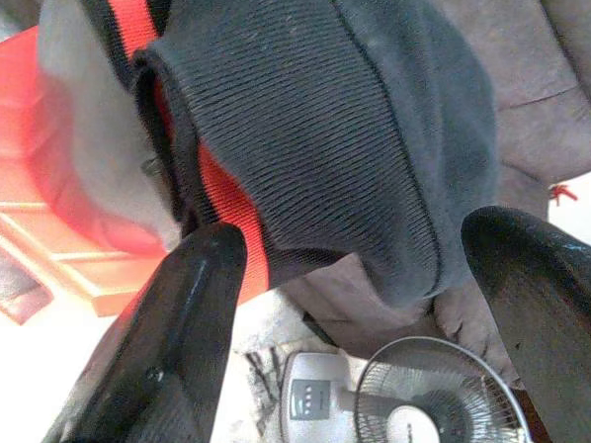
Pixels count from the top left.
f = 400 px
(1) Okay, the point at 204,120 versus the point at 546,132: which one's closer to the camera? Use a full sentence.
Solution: Measured from the camera, the closer of the point at 204,120 and the point at 546,132 is the point at 204,120.
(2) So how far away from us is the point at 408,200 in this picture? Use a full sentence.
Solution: The camera's distance to the point at 408,200 comes out to 109 millimetres.
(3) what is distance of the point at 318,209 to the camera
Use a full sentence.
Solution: Seen from the camera, the point at 318,209 lies at a depth of 105 millimetres.
